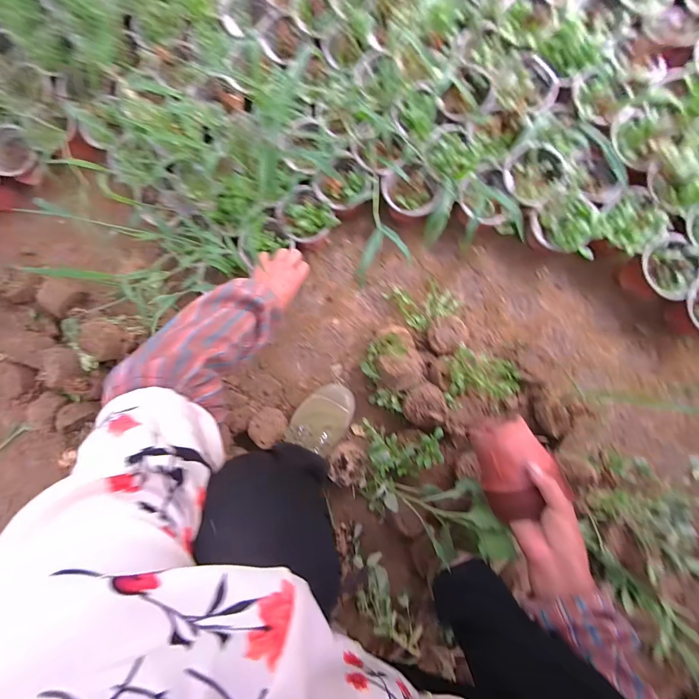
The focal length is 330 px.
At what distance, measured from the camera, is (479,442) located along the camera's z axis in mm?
450

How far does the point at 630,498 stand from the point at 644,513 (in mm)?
23

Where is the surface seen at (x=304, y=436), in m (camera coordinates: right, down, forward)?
(-0.076, 0.147, 0.563)

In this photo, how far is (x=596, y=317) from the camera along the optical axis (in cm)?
60.6

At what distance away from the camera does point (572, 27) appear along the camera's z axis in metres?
0.569

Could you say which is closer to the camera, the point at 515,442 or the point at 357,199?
the point at 515,442

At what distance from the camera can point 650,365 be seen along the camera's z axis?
0.588 meters

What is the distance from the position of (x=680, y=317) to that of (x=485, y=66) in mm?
525

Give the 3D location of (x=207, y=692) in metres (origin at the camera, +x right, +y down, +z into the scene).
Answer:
(-0.046, 0.111, 0.107)

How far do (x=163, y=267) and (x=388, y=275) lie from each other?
0.406 meters

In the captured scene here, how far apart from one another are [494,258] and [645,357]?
0.315 metres

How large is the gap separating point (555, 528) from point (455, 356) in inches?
11.06

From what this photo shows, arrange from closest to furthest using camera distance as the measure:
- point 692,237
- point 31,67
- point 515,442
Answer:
point 515,442
point 692,237
point 31,67

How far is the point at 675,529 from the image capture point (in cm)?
45.6

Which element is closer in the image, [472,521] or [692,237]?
[472,521]

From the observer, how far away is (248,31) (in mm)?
635

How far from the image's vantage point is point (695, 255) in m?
0.529

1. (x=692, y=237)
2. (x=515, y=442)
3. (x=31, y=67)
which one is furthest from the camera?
(x=31, y=67)

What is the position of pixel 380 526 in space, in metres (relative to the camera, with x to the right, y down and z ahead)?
(0.057, 0.320, 0.603)

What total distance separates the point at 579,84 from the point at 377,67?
34.3cm

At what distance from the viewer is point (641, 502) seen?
0.490 metres

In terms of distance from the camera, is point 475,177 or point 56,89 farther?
point 56,89

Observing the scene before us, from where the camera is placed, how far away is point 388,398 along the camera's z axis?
1.860 feet
